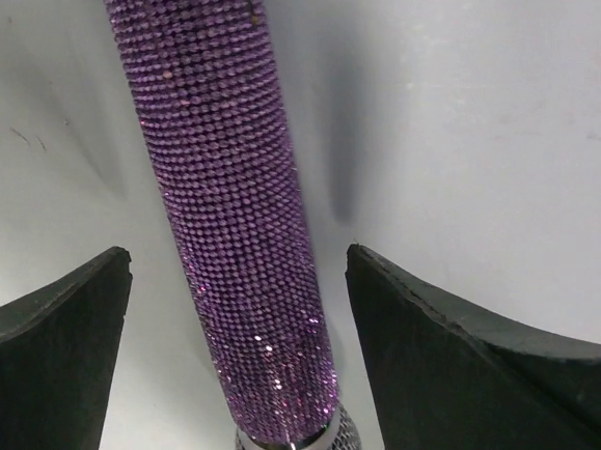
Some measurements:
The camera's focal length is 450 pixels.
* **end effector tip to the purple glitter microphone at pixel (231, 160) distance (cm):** 4.7
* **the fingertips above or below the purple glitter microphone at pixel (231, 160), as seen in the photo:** below
